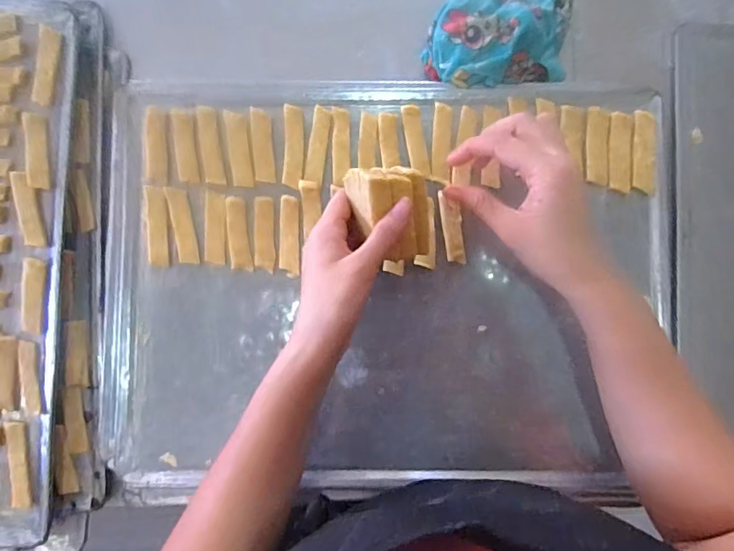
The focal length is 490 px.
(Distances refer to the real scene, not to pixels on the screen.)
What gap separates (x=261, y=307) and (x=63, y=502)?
0.784 feet

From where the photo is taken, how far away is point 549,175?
0.30 meters

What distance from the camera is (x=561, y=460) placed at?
40.1cm

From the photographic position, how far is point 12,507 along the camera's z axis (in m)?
0.40

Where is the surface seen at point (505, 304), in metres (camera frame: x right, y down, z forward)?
(0.117, 0.024, 0.415)

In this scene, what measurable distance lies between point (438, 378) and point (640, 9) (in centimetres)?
39.3

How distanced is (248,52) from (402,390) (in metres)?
0.33

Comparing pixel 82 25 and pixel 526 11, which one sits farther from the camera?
pixel 82 25

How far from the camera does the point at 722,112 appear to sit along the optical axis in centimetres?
45.5

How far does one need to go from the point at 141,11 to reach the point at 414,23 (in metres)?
0.25

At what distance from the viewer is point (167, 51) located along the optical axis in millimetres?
454

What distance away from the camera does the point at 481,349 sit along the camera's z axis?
415 mm

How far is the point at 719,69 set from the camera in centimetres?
45.3

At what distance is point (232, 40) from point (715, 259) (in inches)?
19.09

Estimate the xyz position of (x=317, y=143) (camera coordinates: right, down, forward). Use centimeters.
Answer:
(-4.2, -11.1, 41.6)

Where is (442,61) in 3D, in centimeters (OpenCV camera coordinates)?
(6.4, -18.2, 41.8)

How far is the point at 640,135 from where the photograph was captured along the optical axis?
0.41 m

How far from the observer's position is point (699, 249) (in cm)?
44.4

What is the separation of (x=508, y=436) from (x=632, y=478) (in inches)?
3.68

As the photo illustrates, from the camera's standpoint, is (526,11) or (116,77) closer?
(526,11)
